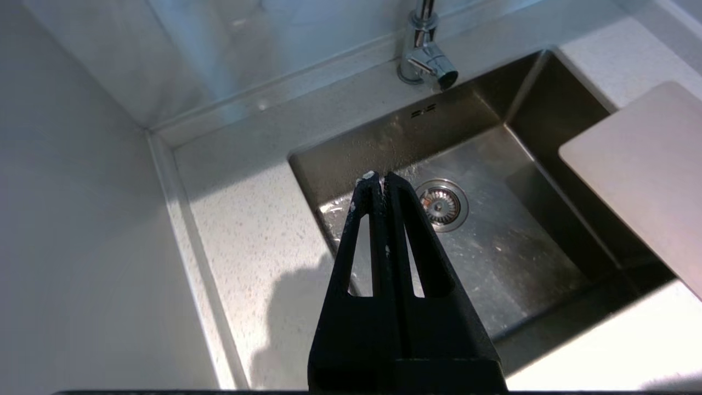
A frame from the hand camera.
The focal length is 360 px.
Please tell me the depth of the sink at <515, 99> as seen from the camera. 742 mm
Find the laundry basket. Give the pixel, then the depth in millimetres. Laundry basket not found
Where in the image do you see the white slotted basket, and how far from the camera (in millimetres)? No white slotted basket in view
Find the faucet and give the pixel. <425, 61>
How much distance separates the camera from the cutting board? 529 mm
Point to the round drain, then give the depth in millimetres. <442, 204>, 764 mm
